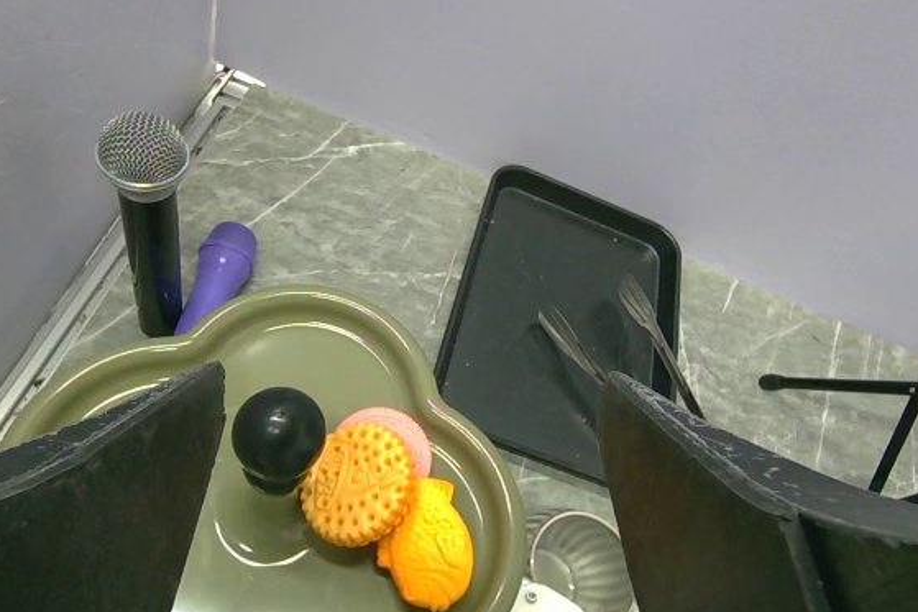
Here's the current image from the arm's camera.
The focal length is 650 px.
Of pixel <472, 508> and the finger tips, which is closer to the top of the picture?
the finger tips
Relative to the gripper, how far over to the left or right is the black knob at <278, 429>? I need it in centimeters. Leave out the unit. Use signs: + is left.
4.2
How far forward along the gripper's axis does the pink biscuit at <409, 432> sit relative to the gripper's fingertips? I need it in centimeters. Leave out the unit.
5.3
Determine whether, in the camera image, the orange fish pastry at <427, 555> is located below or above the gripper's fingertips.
below
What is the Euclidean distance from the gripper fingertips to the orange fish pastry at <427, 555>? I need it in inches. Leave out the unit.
4.8
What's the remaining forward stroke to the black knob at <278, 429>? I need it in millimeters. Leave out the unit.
15
